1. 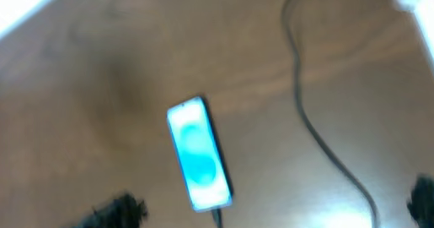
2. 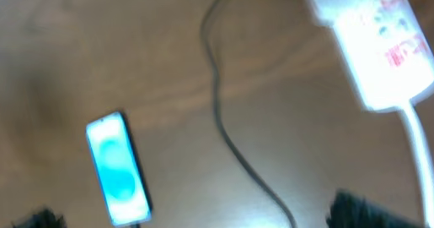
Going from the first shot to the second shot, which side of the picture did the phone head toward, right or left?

Left

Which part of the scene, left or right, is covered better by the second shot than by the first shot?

Right

